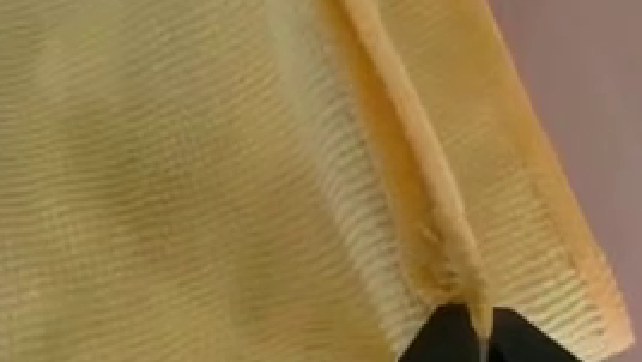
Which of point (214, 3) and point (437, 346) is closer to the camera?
point (437, 346)

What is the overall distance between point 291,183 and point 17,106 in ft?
0.180

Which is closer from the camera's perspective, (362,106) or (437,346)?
(437,346)

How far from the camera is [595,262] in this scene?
0.130 metres

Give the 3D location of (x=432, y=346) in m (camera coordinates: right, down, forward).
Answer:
(0.014, 0.020, 0.092)

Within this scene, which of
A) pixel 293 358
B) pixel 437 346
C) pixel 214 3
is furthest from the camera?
pixel 214 3

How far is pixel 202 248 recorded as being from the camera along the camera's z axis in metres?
0.143

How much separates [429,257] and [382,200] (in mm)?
13

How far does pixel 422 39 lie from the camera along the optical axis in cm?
14.6

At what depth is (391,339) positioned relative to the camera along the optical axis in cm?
12.8

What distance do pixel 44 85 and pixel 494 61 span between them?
0.085m

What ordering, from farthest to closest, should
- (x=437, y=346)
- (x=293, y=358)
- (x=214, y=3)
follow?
(x=214, y=3) > (x=293, y=358) > (x=437, y=346)

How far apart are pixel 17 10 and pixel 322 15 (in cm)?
6.1

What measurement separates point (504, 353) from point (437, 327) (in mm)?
12

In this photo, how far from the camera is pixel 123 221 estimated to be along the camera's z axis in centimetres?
14.6

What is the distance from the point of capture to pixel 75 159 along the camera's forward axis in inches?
5.92

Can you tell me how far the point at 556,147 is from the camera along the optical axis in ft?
0.482

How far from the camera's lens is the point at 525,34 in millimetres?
153

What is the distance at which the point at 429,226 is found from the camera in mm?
128

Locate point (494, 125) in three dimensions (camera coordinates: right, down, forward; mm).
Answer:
(32, -10, 139)

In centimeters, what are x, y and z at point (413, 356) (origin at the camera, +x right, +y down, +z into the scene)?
(1.1, 2.0, 8.9)

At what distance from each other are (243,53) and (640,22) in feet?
0.255

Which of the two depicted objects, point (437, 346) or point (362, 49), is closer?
point (437, 346)
